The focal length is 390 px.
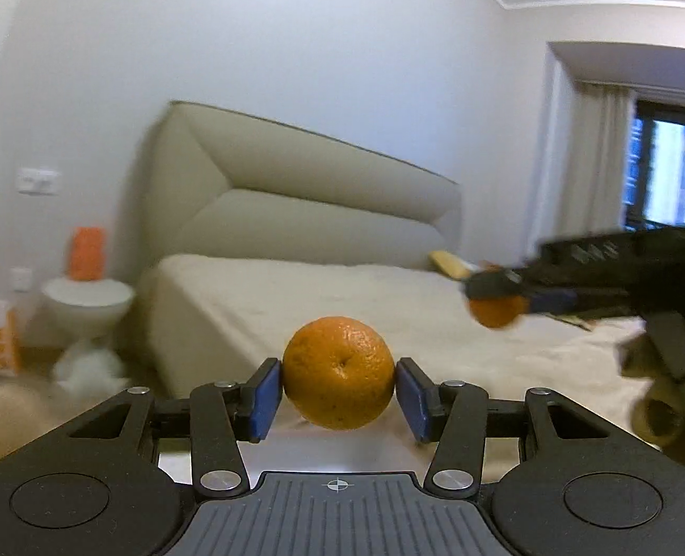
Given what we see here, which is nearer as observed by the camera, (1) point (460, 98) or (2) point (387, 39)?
(2) point (387, 39)

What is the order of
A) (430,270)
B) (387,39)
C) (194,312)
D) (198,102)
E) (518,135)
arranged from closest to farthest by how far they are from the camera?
(194,312) < (198,102) < (387,39) < (430,270) < (518,135)

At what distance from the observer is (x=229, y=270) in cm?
132.5

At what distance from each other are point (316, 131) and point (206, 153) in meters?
0.632

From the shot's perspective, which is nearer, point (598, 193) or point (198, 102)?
point (198, 102)

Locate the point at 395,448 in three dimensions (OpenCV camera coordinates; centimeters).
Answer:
(6.6, 21.2, 45.4)

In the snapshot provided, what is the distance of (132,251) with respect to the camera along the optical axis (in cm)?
157.5

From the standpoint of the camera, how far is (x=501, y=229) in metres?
2.924

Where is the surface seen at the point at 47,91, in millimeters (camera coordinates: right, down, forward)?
(-1239, -779, 1168)

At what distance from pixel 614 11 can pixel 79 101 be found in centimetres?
357.9

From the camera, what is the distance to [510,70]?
2744 mm

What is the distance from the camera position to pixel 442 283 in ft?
6.523

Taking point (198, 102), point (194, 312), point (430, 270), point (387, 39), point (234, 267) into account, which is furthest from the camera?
point (430, 270)

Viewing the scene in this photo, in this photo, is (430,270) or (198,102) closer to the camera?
(198,102)

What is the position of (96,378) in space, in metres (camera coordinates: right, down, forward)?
(-0.964, 0.401, 1.297)

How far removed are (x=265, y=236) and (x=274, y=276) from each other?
35.1cm

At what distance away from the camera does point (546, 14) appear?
243.6 centimetres

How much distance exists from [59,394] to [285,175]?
1358 millimetres

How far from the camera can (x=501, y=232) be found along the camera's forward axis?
2.929 m

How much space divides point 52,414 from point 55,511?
1524 millimetres

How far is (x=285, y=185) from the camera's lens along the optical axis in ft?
5.681

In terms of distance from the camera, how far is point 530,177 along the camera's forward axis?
2.926m

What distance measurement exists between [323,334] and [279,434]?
0.331m
